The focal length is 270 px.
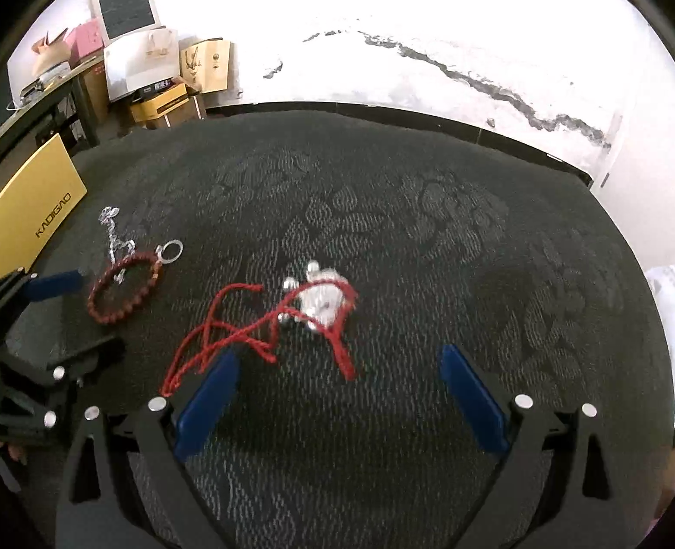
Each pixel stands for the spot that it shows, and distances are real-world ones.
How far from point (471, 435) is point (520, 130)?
155.8cm

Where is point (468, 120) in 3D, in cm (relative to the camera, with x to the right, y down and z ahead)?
(69.2, -81.7, 109.5)

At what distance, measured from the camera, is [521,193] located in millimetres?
194

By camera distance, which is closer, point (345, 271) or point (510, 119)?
point (345, 271)

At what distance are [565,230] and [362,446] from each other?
236mm

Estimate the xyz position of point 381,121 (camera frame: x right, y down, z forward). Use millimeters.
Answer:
(240, -843, 1260)

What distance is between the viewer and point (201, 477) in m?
0.079

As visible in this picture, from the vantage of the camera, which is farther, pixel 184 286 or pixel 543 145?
pixel 543 145

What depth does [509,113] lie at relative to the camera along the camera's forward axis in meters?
0.965

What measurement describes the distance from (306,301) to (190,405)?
0.253 feet

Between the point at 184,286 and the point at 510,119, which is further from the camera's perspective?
the point at 510,119

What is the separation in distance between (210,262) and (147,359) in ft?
0.231

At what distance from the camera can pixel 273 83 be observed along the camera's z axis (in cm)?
119.9

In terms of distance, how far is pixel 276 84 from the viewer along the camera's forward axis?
1.205 meters

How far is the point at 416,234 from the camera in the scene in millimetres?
160

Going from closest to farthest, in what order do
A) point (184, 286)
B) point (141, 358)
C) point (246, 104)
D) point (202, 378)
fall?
point (202, 378) → point (141, 358) → point (184, 286) → point (246, 104)

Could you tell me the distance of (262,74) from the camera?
3.791 ft

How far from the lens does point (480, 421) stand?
0.228ft

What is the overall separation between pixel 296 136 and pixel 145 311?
0.709 feet

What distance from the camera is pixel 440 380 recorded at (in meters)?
0.107

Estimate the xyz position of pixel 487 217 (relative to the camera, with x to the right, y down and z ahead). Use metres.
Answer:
(0.112, -0.043, 0.172)

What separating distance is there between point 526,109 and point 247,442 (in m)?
1.604

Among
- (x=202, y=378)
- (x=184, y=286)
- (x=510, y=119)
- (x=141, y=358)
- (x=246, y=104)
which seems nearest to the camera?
(x=202, y=378)
